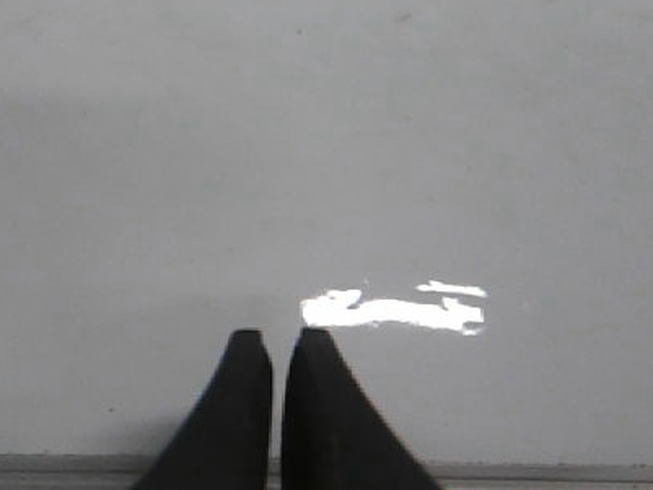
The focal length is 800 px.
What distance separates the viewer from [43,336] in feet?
0.52

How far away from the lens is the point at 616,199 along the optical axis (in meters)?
0.17

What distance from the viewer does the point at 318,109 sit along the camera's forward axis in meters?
0.16

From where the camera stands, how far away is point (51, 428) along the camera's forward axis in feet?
0.53

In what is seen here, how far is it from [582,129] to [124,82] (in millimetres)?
94

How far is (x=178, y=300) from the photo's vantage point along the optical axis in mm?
161

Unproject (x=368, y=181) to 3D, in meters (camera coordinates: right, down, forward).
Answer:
(0.009, -0.013, 0.164)

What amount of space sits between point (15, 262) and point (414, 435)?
0.09 m

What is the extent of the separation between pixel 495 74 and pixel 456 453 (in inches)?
3.02

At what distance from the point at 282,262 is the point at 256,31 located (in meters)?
0.05

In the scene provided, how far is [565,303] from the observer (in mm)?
168

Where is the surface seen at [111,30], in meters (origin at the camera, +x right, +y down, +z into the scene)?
(-0.044, -0.043, 0.157)

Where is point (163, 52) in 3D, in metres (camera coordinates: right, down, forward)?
(-0.033, -0.039, 0.159)

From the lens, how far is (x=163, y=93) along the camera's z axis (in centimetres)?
15.9

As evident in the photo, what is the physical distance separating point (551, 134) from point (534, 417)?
0.06 metres

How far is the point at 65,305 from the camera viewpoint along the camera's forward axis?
159mm

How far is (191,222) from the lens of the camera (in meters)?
0.16

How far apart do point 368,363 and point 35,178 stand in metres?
0.08
